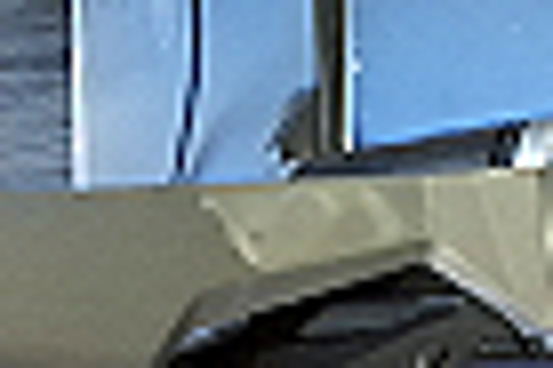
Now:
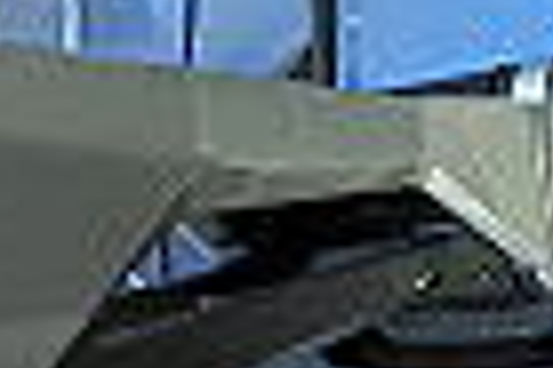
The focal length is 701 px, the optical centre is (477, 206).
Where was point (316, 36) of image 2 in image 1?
[323, 85]
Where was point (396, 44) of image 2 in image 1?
[401, 92]
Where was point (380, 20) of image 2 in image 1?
[385, 69]
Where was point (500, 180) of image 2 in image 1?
[505, 249]
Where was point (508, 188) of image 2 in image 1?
[514, 256]
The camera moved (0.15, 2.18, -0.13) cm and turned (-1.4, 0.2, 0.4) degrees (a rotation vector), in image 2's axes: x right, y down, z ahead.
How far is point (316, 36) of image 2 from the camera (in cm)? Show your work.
In image 1: (323, 85)
Lens distortion: small
Without the rotation = (323, 85) rotated by (1.4, -0.2, -0.4) degrees = (319, 68)
Parallax in y = 68 - 36 = 32 px
Pixels from centre = 68 - 206 = -138 px
Depth = (focal length * move down - pixels from centre * move ahead) / parallax = (701 * 2.18 - (-138) * (-0.13)) / 32 = (1528.18 - 17.94) / 32 = 1510.24 / 32 = 47.2 cm
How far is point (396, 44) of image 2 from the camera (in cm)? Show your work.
In image 1: (401, 92)
Lens distortion: small
Without the rotation = (401, 92) rotated by (1.4, -0.2, -0.4) degrees = (397, 75)
Parallax in y = 75 - 44 = 31 px
Pixels from centre = 75 - 206 = -131 px
Depth = (focal length * move down - pixels from centre * move ahead) / parallax = (701 * 2.18 - (-131) * (-0.13)) / 31 = (1528.18 - 17.03) / 31 = 1511.15 / 31 = 48.7 cm
